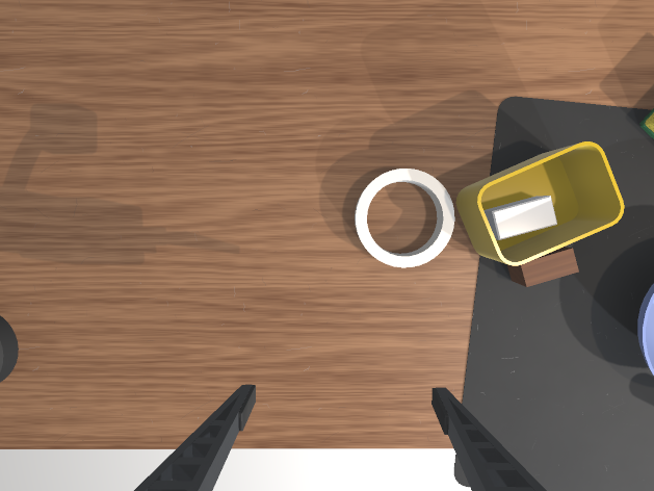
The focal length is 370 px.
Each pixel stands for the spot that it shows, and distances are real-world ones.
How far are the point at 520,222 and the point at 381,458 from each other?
124.7 centimetres

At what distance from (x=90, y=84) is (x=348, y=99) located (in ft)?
0.876

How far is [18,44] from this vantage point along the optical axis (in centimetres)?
38.7

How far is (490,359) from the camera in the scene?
0.399m

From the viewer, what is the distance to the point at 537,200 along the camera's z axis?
34.7 cm

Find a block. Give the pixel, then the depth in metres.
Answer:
(521,216), 0.348 metres

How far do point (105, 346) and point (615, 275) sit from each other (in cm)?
55.3

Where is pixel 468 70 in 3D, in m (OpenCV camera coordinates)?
(0.147, -0.181, 0.371)

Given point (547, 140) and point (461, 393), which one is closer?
point (547, 140)

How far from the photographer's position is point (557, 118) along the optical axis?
1.218 feet

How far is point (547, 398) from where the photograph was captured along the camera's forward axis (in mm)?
400

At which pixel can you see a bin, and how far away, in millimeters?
[571,192], 375 millimeters

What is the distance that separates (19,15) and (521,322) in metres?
0.613

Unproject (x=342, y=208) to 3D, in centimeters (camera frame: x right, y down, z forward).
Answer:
(1.8, -4.0, 39.0)

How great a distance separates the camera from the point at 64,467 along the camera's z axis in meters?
1.376

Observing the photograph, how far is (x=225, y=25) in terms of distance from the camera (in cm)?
37.7

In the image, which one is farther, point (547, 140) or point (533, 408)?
point (533, 408)

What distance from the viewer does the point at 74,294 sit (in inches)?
16.16
